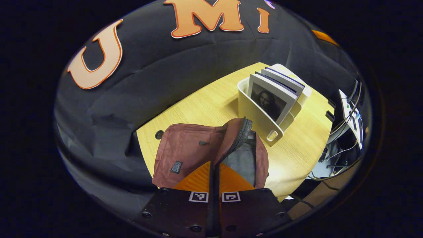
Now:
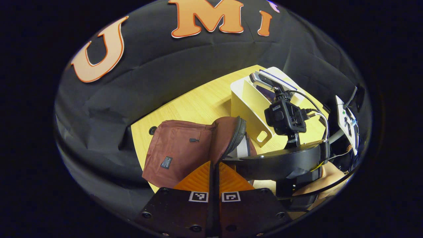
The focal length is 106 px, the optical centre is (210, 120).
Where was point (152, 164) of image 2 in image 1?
[161, 170]
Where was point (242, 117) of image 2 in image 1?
[248, 117]
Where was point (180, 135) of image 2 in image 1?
[189, 139]
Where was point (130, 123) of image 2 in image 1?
[135, 128]
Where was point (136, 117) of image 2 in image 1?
[141, 122]
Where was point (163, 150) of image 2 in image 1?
[172, 154]
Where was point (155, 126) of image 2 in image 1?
[161, 130]
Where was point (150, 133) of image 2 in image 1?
[156, 137]
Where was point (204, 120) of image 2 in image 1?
[211, 122]
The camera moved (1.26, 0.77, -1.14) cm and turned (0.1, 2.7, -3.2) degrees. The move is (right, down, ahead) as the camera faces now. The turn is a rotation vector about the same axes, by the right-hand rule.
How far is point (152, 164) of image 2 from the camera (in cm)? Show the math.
Same point in image 1: (161, 170)
Lens distortion: too large to triangulate
Depth ≈ 29.5 cm
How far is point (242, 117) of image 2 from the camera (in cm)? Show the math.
Same point in image 1: (248, 117)
Lens distortion: small
With the camera's turn undone = (248, 117) rotated by (-0.1, -2.7, 3.2) degrees = (243, 119)
Parallax in y = 119 - 117 = 2 px, too small to triangulate
Depth ≈ 39.8 cm
